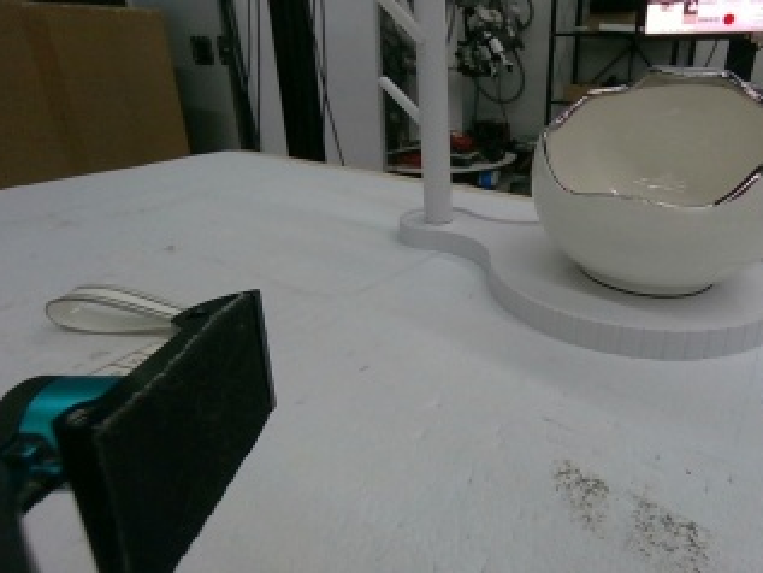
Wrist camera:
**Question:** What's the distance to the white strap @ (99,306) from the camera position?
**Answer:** Approximately 0.278m.

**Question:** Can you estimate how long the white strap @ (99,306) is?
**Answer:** Approximately 0.069m.

